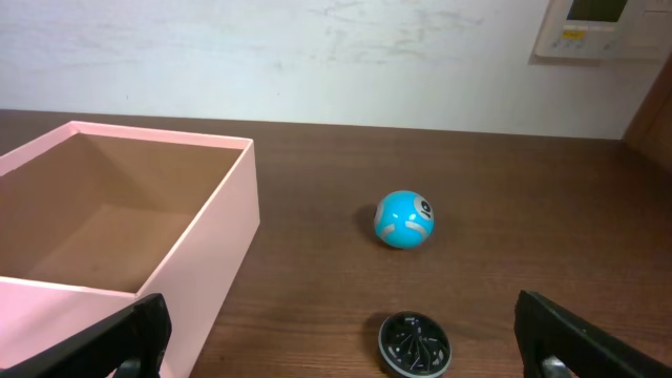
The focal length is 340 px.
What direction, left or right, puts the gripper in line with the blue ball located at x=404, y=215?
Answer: Right.
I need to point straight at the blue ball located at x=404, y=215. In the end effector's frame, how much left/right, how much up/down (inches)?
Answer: Right: 2.6 in; down: 3.5 in.
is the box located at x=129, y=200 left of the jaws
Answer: Yep.
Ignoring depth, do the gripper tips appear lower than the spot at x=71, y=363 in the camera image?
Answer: Nope.
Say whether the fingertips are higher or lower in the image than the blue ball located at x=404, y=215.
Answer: Lower.
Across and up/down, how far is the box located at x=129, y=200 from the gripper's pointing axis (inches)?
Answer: Left: 9.2 in; down: 4.0 in.
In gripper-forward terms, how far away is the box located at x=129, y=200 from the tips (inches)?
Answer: 10.6 in.
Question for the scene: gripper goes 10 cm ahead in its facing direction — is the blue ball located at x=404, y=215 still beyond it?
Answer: Yep.
